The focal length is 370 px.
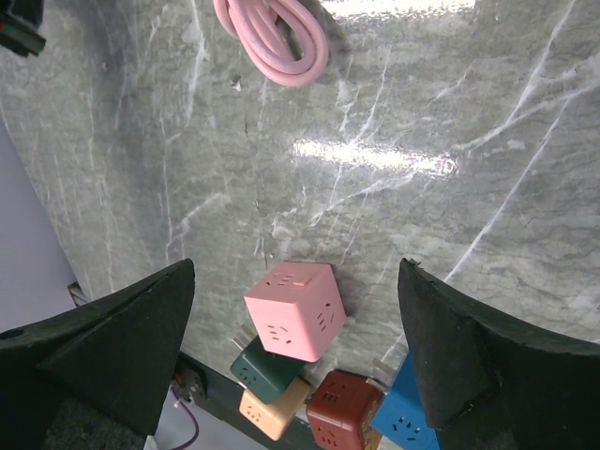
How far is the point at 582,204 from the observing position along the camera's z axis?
200mm

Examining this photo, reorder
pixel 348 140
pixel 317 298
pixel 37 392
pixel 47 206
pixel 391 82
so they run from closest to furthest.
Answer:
pixel 37 392 < pixel 391 82 < pixel 348 140 < pixel 317 298 < pixel 47 206

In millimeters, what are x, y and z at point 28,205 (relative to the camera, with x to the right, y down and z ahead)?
(-508, -32, 664)

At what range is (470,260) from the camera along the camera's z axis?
250 millimetres

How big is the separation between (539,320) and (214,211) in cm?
29.5

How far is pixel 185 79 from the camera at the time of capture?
0.317 m

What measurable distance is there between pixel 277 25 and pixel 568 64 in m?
0.172

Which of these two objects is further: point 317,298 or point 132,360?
point 317,298

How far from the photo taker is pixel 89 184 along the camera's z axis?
502mm

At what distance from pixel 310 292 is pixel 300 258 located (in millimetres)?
52

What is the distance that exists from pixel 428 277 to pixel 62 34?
452 mm

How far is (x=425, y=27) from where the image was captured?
7.97 inches

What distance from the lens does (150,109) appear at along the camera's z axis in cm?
36.1

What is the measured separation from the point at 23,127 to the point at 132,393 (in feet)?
1.981

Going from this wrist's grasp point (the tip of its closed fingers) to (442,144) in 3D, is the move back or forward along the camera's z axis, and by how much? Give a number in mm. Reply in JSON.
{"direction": "forward", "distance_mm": 77}

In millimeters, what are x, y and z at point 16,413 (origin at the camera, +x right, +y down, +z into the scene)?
(-49, 32, 62)

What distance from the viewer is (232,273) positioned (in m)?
0.412

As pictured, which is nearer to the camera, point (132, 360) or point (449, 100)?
point (132, 360)

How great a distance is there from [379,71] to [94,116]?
1.149 ft

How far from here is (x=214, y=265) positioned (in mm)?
426

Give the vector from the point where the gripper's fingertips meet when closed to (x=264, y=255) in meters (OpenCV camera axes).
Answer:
(-0.037, 0.014, 0.217)

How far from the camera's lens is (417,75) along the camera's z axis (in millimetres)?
216

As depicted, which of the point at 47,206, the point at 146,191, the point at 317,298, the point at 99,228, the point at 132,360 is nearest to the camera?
the point at 132,360

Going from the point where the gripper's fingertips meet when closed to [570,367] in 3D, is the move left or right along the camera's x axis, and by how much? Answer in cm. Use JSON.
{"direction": "right", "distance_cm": 4.1}

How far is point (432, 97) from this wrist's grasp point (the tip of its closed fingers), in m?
0.139

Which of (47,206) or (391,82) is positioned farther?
(47,206)

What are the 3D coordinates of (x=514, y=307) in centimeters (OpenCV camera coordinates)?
(14.0, 5.7, 24.8)
